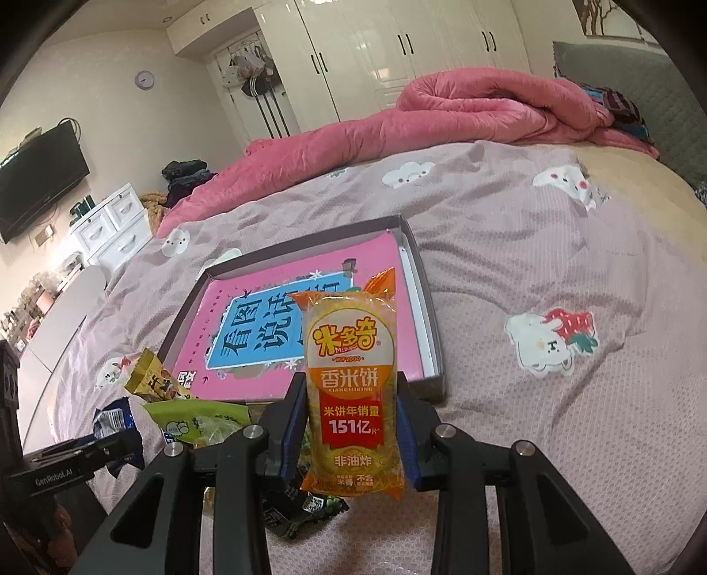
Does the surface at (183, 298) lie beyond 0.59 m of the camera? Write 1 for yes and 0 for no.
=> 0
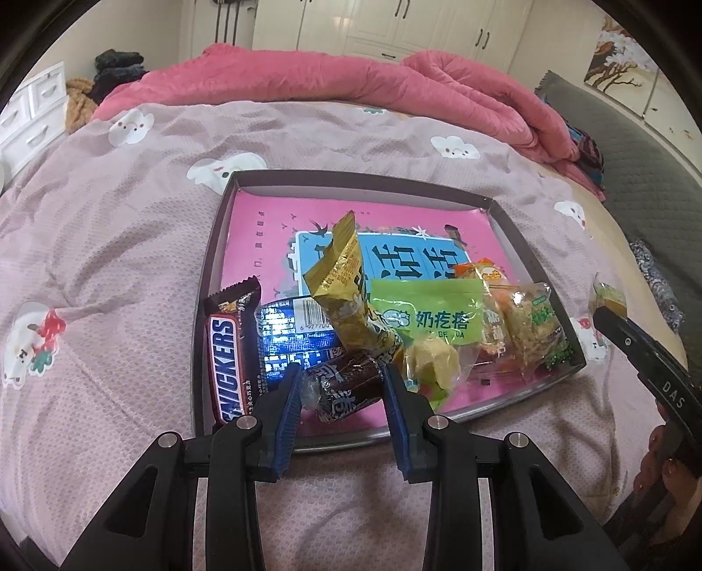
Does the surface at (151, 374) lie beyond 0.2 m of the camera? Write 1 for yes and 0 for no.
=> 0
